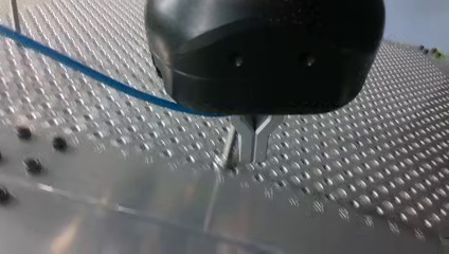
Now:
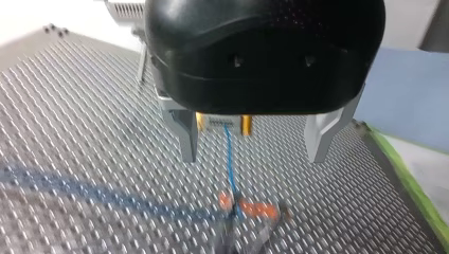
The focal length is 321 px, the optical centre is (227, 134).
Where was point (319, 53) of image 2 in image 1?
on the gripper
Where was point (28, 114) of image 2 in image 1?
[91, 16]
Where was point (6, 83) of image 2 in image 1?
out of view
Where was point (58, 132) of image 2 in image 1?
[117, 28]
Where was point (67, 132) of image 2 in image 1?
[124, 29]
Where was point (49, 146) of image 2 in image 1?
[108, 35]
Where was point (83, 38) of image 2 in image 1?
out of view
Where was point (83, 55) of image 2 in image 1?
out of view
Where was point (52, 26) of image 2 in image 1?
out of view
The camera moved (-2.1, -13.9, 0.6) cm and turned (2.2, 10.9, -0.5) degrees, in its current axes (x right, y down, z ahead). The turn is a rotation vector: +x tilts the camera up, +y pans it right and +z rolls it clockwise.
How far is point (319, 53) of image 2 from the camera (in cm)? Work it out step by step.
Same point in image 1: it moves with the camera, so can't triangulate
Depth by eye ≈ 7.9 cm
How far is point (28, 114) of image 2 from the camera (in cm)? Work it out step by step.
Same point in image 1: (91, 16)
Lens distortion: small
Corrected for the turn = (91, 16) rotated by (-2.2, -10.9, 0.5) degrees = (15, 16)
Parallax in y = 16 - 114 = -98 px
Pixels from centre = 16 - 134 = -118 px
Depth = (focal length · move down - pixels from centre · move ahead) / parallax = (321 · (-13.9) - (-118) · 0.6) / (-98) = (-4461.9 - (-70.8)) / (-98) = -4391.1 / (-98) = 44.8 cm
